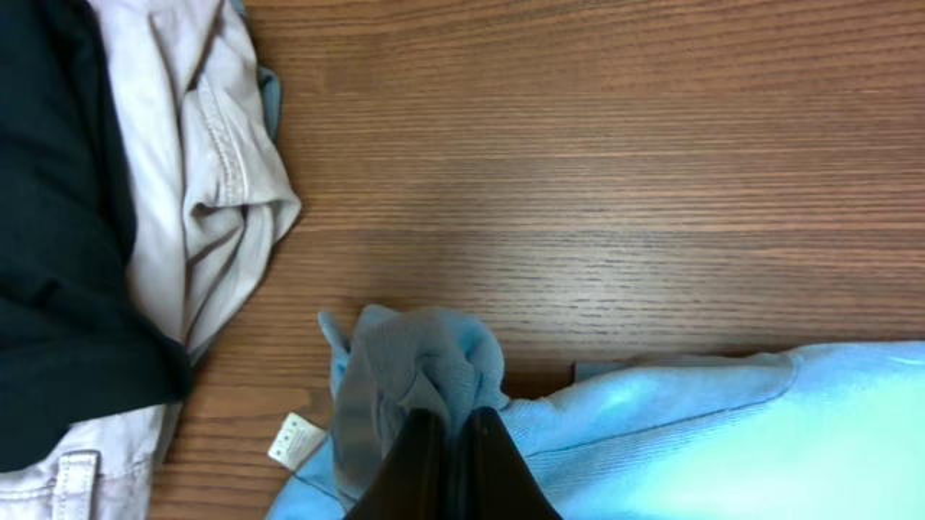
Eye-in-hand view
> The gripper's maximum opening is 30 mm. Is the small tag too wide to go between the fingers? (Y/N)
N
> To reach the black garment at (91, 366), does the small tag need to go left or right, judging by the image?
Left
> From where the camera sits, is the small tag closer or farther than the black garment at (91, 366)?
Farther
